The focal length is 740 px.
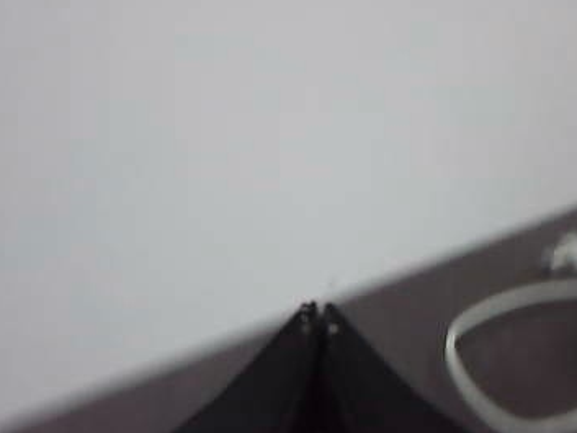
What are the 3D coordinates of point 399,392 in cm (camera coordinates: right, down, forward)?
(1.5, 2.3, 9.8)

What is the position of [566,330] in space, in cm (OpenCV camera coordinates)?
(23.4, 9.6, 62.3)

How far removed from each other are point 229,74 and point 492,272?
340 mm

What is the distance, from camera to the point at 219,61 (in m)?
0.76

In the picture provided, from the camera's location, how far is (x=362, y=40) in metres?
0.77

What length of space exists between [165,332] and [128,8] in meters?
0.35

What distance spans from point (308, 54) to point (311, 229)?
192 mm

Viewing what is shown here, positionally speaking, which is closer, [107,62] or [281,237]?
[107,62]

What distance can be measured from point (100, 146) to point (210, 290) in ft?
0.64

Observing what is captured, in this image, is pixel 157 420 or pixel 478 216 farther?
pixel 478 216

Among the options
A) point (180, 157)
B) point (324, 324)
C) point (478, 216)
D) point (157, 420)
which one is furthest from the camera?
point (478, 216)

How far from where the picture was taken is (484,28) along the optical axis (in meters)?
0.78

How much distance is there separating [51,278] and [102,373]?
12.2cm

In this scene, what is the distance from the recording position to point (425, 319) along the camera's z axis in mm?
720

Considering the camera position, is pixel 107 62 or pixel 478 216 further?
pixel 478 216

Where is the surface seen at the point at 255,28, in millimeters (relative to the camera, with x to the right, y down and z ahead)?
(-34, -194, 755)

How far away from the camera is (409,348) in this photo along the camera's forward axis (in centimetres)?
68.2

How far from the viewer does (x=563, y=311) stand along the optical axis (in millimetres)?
651

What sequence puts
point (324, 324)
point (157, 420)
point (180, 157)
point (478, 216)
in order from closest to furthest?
point (324, 324), point (157, 420), point (180, 157), point (478, 216)

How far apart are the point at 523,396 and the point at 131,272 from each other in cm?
43.3

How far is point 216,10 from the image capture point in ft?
2.45

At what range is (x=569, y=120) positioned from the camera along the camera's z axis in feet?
2.69

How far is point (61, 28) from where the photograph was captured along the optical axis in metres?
0.73
